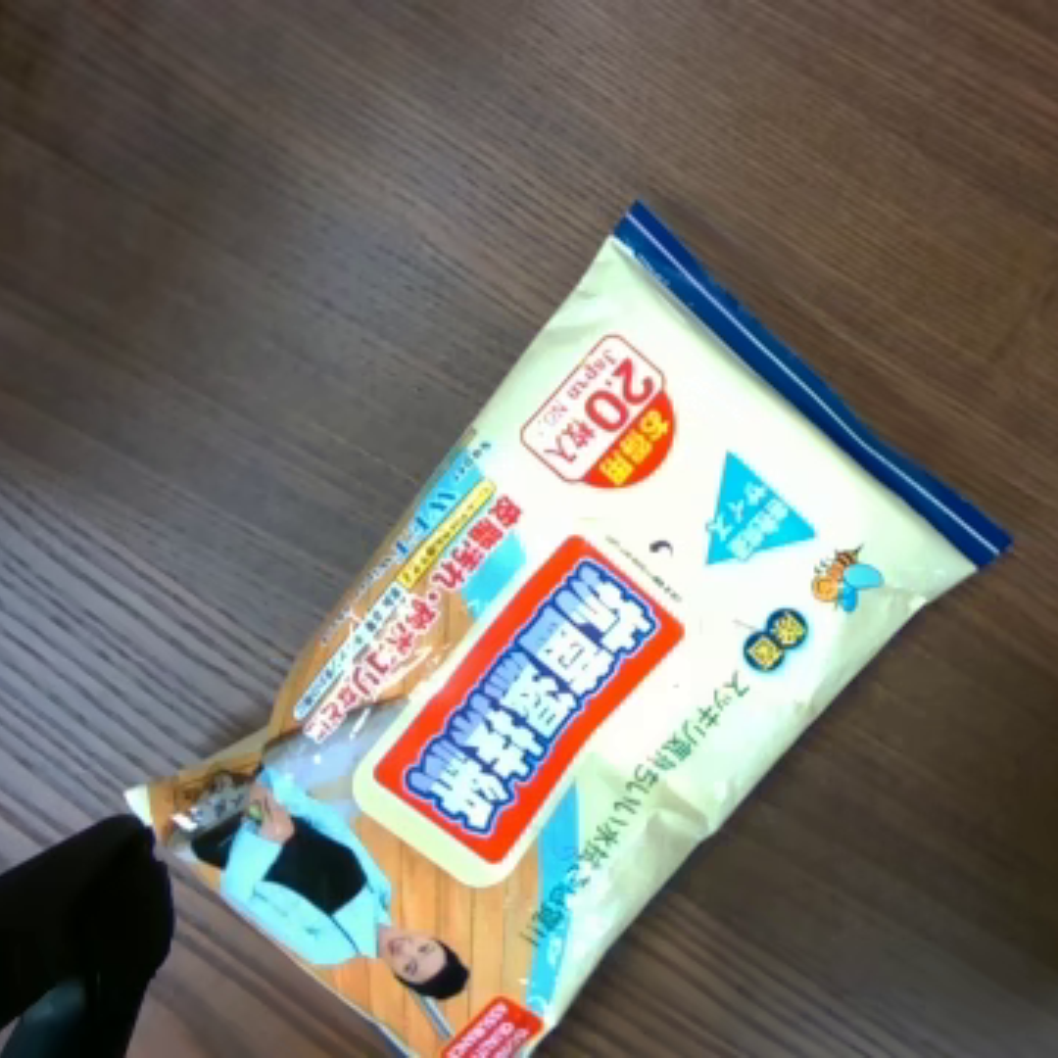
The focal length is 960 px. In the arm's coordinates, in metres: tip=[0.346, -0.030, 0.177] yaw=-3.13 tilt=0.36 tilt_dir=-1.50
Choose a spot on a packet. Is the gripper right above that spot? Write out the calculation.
Packet: pixel (665, 548)
Spot straight below the gripper: (654, 600)
Offset right in the picture ≈ 0.003 m
Offset up in the picture ≈ 0.014 m
Picture right, in the arm's axes = (cos(yaw), sin(yaw)) = (cos(-3.13), sin(-3.13)) = (-1.000, -0.012)
Picture up, in the arm's axes = (-sin(yaw), cos(yaw)) = (0.012, -1.000)
Move = offset right × picture right + offset up × picture up = 0.003 × (-1.000, -0.012) + 0.014 × (0.012, -1.000) = (-0.003, -0.014) m
Target = tip + move = (0.346, -0.030) + (-0.003, -0.014) = (0.343, -0.044) m
Length of the move = √((-0.003)² + (-0.014)²) = 0.014 m
Lined up (within 0.02 m)? 0.014 < 0.02, so yes
